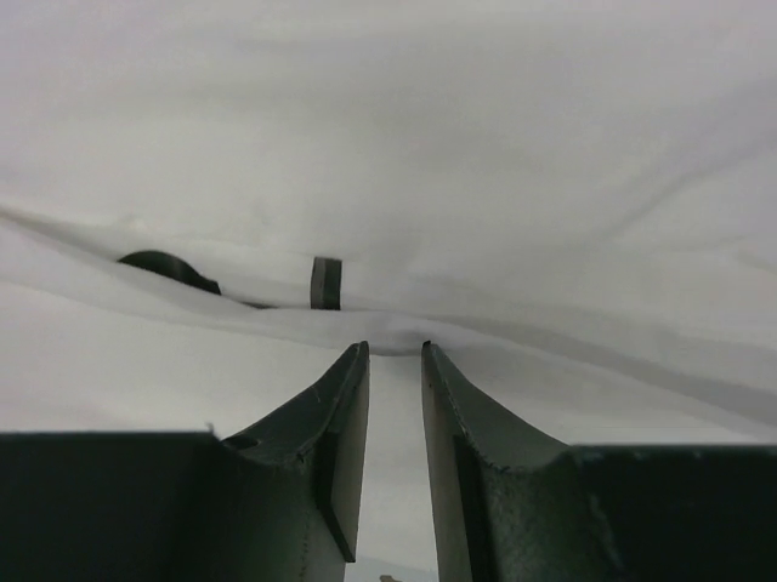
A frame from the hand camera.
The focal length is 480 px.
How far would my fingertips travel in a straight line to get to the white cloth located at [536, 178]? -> It's 0.069 m.
